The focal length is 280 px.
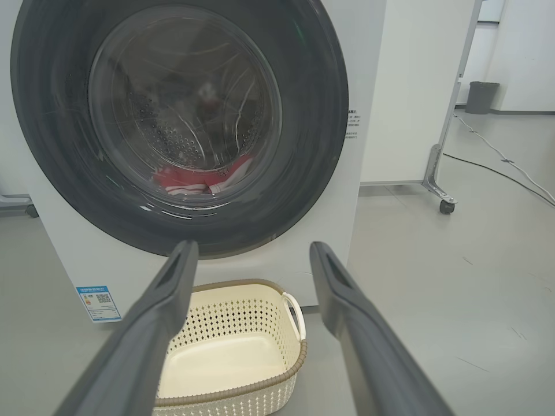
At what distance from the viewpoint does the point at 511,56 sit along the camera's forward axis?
276.6 centimetres

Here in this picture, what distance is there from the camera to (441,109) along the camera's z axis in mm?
1118

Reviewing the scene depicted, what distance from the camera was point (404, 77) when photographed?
1039mm

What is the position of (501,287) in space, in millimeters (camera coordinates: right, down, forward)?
(609, 217, 783)

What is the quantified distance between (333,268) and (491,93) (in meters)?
3.701

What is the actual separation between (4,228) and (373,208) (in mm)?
1453

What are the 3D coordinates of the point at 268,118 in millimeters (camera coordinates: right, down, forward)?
(-15, -145, 467)

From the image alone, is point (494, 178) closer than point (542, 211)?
No

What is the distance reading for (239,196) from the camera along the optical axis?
1.665 feet

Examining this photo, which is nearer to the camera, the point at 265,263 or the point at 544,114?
the point at 265,263

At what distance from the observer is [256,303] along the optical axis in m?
0.584

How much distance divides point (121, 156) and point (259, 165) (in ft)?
0.774

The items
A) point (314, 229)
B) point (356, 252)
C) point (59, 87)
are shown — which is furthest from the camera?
point (356, 252)

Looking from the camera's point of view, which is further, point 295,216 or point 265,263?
point 265,263

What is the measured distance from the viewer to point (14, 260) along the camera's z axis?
831mm

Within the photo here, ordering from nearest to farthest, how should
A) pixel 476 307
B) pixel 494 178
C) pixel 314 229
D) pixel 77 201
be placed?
1. pixel 77 201
2. pixel 314 229
3. pixel 476 307
4. pixel 494 178

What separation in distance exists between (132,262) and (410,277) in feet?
2.368

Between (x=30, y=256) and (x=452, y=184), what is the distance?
178.2 cm

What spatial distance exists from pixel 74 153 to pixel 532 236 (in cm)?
136.6

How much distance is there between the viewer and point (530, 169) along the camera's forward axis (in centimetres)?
163.9

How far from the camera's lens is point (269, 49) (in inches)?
15.78

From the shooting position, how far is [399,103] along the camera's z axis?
108.1 centimetres

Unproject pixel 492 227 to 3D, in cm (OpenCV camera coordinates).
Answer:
(78.6, 7.2, 106.9)
